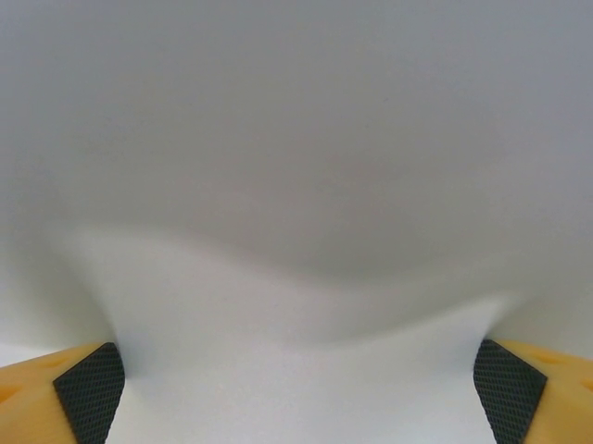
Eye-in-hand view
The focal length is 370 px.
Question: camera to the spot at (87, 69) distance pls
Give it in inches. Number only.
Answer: 2.5

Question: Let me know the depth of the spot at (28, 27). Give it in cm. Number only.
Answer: 6.0

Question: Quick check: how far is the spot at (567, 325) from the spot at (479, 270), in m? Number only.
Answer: 0.030

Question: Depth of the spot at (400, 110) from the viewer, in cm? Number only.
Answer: 6.5

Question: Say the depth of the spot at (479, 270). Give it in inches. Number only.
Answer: 3.2

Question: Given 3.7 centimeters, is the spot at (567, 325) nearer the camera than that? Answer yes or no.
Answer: no

